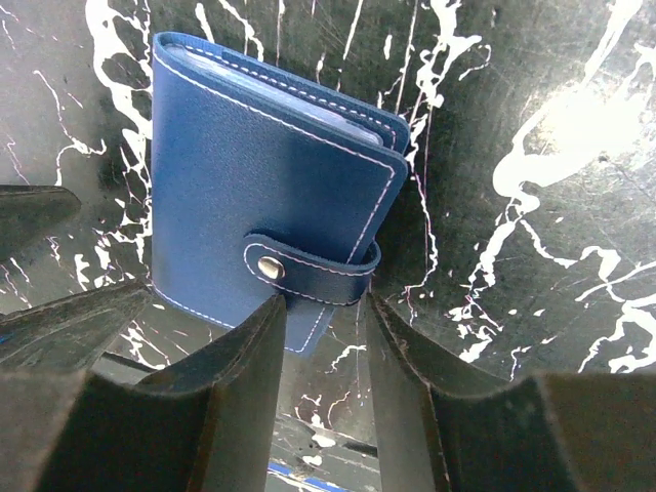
Q1. What's the distance from my viewpoint to the card holder near (x=256, y=195)? Use centimetres.
A1. ~12.0 centimeters

Q2. Depth to point (x=511, y=195), please. Use centimetres.
A2. ~11.6 centimeters

Q3. How far apart, point to point, are the card holder near (x=256, y=195) and point (x=177, y=37)? Use centimetres.
A3. ~4.9 centimeters

Q4. Where along the depth axis is point (x=608, y=220), counting from the camera? Use centimetres.
A4. ~11.2 centimeters

